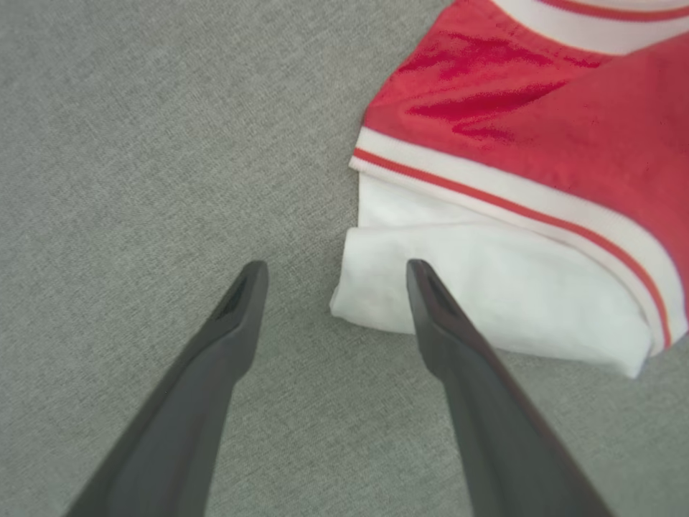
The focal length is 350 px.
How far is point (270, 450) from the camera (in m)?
0.155
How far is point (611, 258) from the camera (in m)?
0.117
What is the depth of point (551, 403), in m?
0.148
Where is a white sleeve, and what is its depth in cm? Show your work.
Pixel: (509, 316)
Edge pixels: (344, 245), (641, 313)
Size in the image = √((641 - 344)² + (313 - 245)²) = 305 px
Physical size ≈ 10.4 cm
Distance from the camera = focal length × physical size / size in the image = 350 × 10.4 / 305 = 11.9 cm
